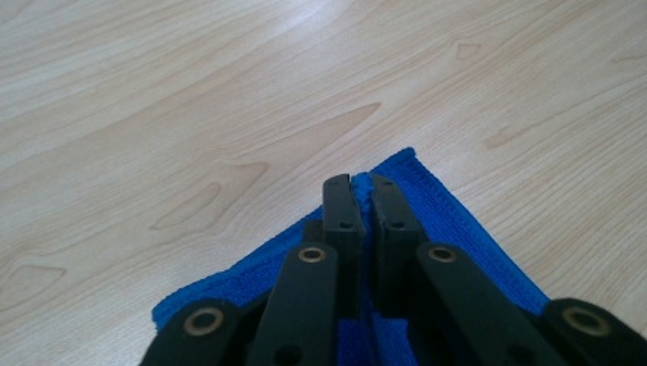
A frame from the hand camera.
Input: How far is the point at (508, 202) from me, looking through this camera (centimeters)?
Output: approximately 16.7 cm
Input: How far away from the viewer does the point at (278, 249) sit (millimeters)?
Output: approximately 138 mm
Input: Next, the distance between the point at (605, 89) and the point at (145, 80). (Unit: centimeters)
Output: approximately 27.4 cm
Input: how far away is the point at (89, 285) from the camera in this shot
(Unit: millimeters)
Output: approximately 140 mm
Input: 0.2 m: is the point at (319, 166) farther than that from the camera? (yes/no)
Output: no
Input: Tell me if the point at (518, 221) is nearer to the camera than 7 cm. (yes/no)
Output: no
